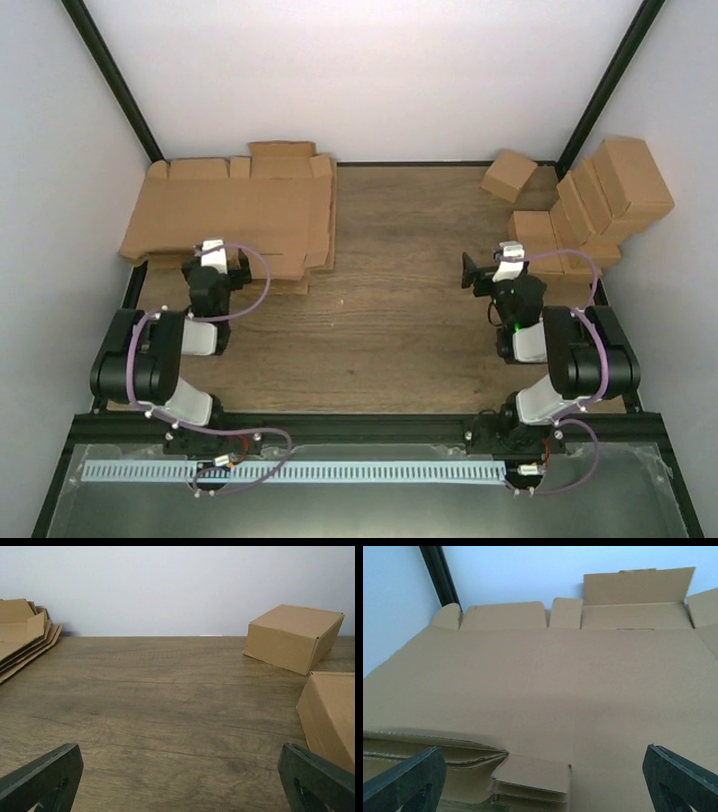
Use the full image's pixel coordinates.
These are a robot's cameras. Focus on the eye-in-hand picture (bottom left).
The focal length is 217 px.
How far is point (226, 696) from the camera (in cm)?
29.5
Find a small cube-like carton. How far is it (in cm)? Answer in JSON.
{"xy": [293, 637], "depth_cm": 30.1}
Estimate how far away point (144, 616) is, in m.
0.492
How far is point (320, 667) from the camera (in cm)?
32.9
